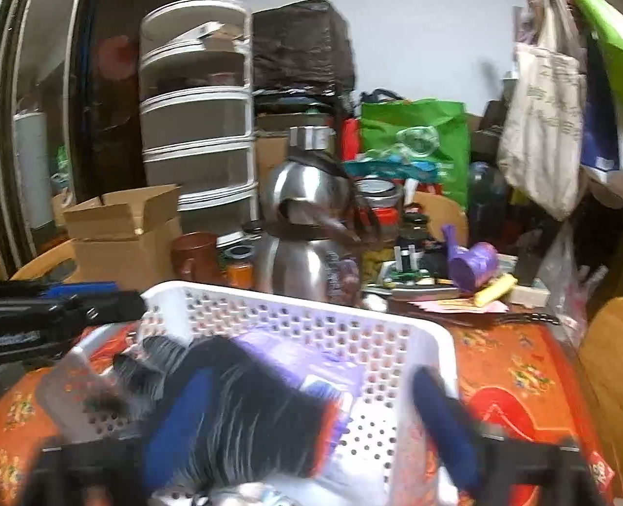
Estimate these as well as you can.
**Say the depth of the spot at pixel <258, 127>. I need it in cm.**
90.9

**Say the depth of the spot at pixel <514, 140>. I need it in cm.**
55.0

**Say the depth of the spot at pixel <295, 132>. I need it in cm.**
37.1

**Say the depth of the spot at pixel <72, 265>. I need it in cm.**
55.5

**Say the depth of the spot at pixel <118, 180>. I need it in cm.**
97.3

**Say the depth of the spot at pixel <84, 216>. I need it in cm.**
40.3

